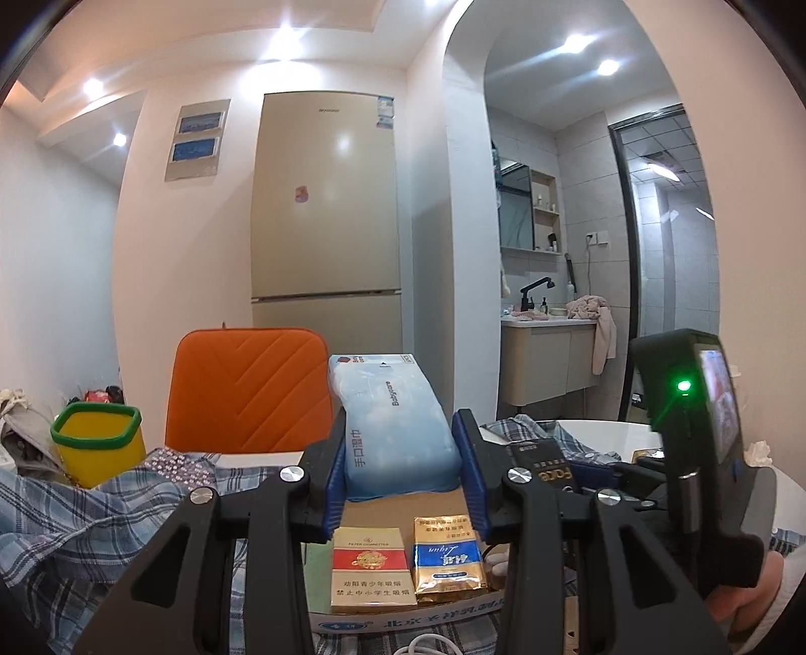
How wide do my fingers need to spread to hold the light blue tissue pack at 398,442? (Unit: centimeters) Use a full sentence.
From the image, the width of the light blue tissue pack at 398,442 is estimated at 4 centimeters.
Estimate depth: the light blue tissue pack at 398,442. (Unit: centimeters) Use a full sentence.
In camera coordinates, the light blue tissue pack at 398,442 has a depth of 10 centimeters.
